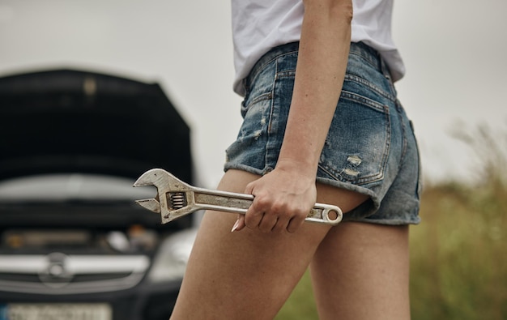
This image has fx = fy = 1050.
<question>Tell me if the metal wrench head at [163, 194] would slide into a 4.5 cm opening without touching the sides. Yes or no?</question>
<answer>No</answer>
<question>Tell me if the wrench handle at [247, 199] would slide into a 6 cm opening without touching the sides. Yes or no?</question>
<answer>Yes</answer>
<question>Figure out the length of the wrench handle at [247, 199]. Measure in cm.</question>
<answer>It comes to about 21 cm.</answer>
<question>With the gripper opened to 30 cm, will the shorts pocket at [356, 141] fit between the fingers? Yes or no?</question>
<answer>Yes</answer>
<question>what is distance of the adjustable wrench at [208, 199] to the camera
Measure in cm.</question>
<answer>Close to 146 cm.</answer>
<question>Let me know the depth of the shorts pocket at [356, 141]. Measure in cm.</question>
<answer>Depth: 151 cm.</answer>
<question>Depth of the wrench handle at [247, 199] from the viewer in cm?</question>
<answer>The camera is 144 cm from the wrench handle at [247, 199].</answer>
